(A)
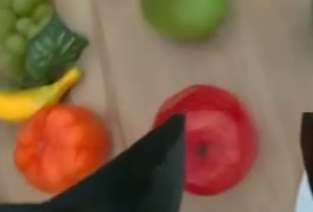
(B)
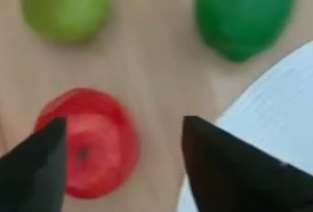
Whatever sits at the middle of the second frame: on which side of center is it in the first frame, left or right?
right
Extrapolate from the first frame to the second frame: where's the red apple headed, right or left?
left
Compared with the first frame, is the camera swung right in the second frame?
yes
